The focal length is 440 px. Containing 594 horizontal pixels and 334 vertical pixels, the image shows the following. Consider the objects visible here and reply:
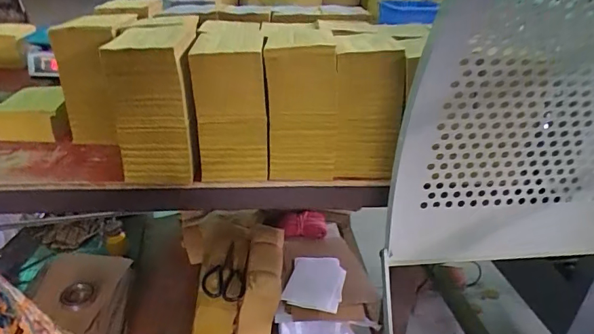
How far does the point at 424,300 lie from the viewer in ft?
5.32

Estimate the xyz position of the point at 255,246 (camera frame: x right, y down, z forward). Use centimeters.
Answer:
(-10.1, 19.6, 107.4)

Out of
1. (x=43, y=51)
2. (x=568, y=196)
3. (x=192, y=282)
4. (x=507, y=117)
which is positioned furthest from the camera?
(x=192, y=282)

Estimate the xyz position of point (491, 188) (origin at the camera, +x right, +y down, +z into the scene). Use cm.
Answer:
(29.7, 3.3, 66.5)

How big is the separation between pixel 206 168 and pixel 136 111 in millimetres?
143

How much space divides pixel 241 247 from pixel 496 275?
1.24 meters

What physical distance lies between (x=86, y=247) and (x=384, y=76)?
1006 millimetres

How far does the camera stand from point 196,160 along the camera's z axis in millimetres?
725

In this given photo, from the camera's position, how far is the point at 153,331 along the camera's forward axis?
107.9 cm

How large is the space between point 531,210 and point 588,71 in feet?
0.76

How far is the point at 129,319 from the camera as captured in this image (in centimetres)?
111.6

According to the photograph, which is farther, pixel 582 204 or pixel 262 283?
pixel 262 283

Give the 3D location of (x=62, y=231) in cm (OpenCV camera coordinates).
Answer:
(-70.3, 19.2, 130.9)

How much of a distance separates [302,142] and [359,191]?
0.480ft

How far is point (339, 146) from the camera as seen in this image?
2.483 feet

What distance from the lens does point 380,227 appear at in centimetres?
169.7

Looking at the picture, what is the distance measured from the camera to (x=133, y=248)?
1.42 meters

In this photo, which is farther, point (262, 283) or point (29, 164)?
point (262, 283)

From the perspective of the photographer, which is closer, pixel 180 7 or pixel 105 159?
pixel 105 159

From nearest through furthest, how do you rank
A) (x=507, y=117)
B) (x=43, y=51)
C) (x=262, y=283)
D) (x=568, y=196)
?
(x=507, y=117) → (x=568, y=196) → (x=262, y=283) → (x=43, y=51)

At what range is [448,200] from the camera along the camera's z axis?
0.66m

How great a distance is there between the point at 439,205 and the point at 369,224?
1049 mm

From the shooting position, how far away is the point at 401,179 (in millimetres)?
642
